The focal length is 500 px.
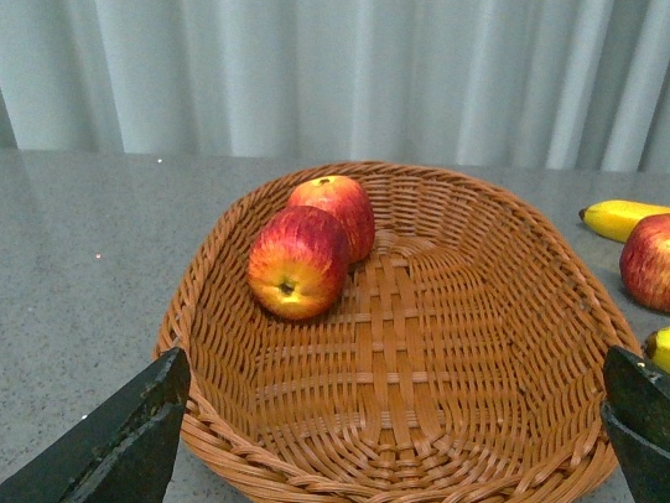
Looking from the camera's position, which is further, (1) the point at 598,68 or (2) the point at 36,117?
(2) the point at 36,117

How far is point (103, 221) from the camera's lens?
497 mm

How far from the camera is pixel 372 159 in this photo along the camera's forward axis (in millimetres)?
667

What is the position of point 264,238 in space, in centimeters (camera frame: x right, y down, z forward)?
(-4.5, -0.8, 31.6)

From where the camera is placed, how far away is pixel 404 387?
0.285m

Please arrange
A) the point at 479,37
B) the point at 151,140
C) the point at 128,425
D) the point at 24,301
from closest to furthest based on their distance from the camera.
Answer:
the point at 128,425 < the point at 24,301 < the point at 479,37 < the point at 151,140

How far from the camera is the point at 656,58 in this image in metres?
0.569

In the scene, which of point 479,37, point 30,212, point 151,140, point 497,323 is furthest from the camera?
point 151,140

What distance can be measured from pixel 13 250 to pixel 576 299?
18.11 inches

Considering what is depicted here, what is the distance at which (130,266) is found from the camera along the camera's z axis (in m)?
0.423

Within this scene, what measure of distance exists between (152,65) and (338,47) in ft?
0.785

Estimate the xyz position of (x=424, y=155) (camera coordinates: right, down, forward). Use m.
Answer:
(0.124, -0.133, 0.683)

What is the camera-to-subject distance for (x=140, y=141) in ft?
2.211

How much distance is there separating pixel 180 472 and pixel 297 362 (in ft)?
0.292

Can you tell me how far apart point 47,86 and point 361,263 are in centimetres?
51.8

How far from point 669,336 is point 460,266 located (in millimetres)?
149

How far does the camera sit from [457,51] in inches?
23.81

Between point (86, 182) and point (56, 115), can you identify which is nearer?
point (86, 182)

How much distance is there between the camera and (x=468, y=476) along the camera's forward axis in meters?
0.234

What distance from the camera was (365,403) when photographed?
275 millimetres

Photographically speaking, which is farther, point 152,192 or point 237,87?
point 237,87

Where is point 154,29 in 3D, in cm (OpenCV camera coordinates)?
(-22.5, -27.7, 61.5)

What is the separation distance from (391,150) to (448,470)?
497 mm
